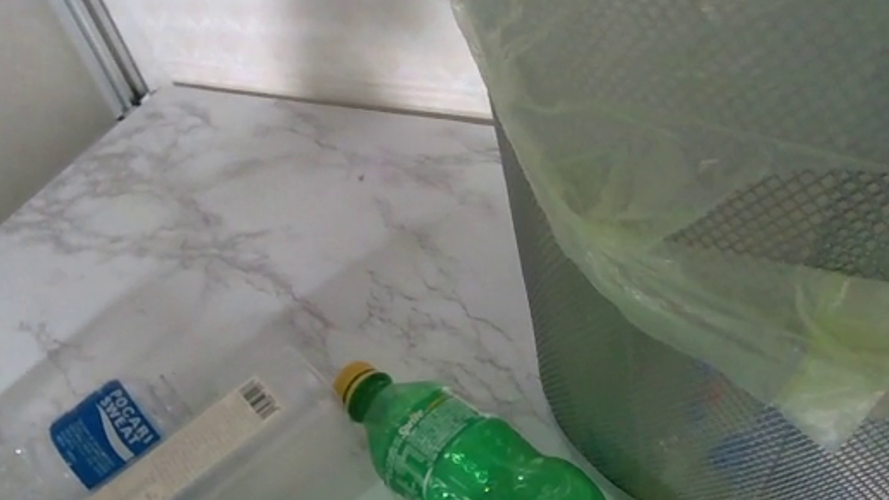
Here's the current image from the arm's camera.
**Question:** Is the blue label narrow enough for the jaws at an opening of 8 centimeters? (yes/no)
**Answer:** Yes.

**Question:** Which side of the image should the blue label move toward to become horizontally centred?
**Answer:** Right.

